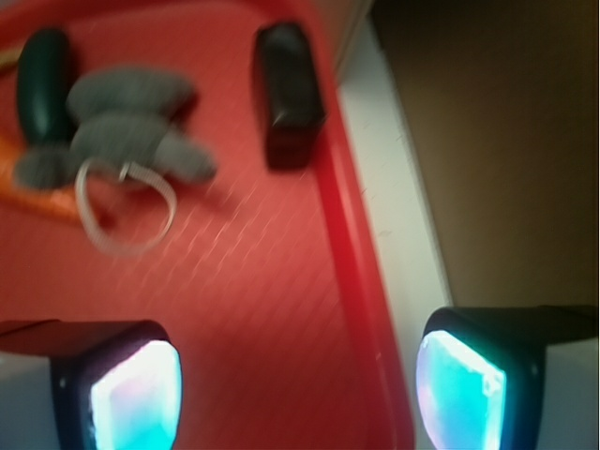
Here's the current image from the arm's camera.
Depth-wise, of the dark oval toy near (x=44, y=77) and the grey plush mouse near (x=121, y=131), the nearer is the grey plush mouse.
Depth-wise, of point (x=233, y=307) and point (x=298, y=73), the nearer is point (x=298, y=73).
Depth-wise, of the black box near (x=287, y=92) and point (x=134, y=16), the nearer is the black box near (x=287, y=92).
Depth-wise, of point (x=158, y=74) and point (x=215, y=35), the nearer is point (x=158, y=74).
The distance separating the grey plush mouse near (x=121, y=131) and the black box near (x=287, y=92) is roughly 62 mm.
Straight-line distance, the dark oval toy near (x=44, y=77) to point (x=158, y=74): 55 mm.
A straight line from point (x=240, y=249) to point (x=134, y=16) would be 146 mm long.
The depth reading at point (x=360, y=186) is 143 mm.
